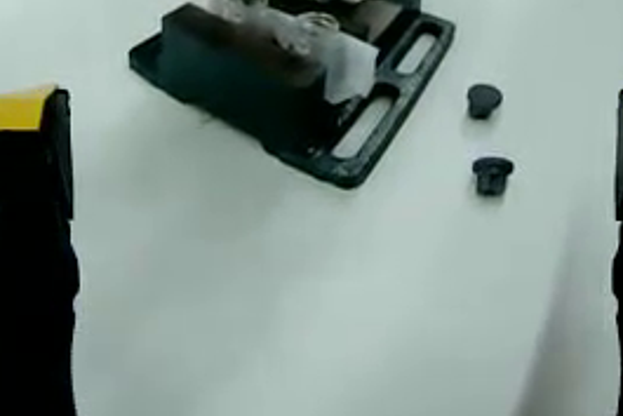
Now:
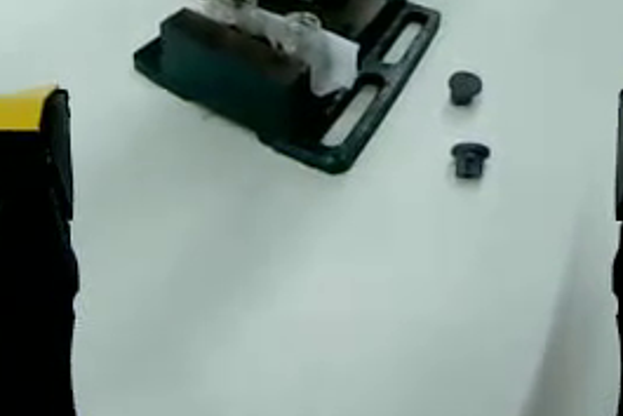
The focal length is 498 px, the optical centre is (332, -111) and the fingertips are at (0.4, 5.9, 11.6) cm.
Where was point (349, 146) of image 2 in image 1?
[362, 159]
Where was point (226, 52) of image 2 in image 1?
[232, 53]
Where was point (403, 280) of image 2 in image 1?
[419, 301]
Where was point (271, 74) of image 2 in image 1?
[283, 76]
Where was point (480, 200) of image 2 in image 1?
[501, 216]
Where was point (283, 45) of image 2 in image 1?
[295, 47]
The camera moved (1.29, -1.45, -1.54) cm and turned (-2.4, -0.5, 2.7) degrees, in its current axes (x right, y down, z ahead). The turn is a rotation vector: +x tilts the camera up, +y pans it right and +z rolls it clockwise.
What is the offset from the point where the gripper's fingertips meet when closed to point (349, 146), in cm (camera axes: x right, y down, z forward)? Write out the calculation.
Same point in image 1: (362, 159)
Lens distortion: too large to triangulate
Depth ≈ 22.6 cm
Right of the camera ≈ 0.9 cm
Down from the camera ≈ 12.9 cm
From the fingertips = (right, down, depth) - fingertips = (0.9, 12.9, 22.6) - (0.4, 5.9, 11.6) = (0.5, 7.0, 11.0) cm
If I closed now, would that point be between the fingertips? no
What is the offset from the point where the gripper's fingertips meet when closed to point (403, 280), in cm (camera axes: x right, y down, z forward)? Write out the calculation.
Same point in image 1: (419, 301)
Lens distortion: too large to triangulate
Depth ≈ 16.0 cm
Right of the camera ≈ 3.0 cm
Down from the camera ≈ 16.5 cm
From the fingertips = (right, down, depth) - fingertips = (3.0, 16.5, 16.0) - (0.4, 5.9, 11.6) = (2.6, 10.6, 4.4) cm
If I closed now, would that point be between the fingertips? no
